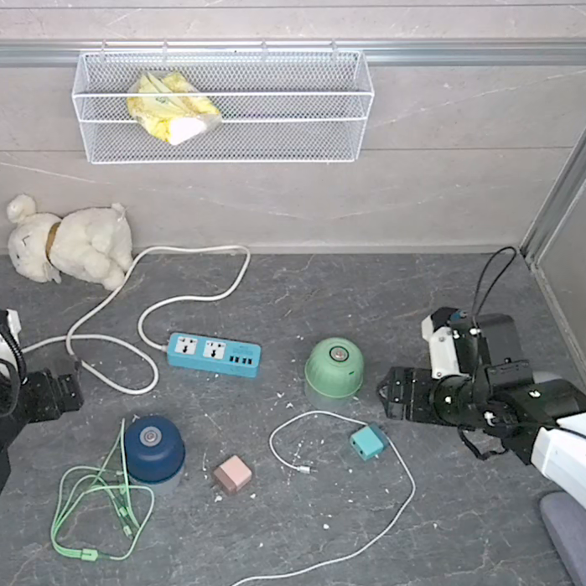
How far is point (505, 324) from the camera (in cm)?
64.5
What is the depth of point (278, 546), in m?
0.86
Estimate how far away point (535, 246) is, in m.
1.24
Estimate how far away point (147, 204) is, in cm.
118.3
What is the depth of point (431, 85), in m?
0.99
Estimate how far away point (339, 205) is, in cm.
119.6
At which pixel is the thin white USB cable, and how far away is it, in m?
(401, 458), 0.945 m
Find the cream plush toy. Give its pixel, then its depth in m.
(100, 238), 1.112 m
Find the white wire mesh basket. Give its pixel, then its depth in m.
(308, 99), 0.929 m
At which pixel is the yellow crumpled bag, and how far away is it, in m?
(170, 106), 0.865 m
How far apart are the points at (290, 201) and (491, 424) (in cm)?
67.8
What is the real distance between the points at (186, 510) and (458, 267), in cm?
72.7
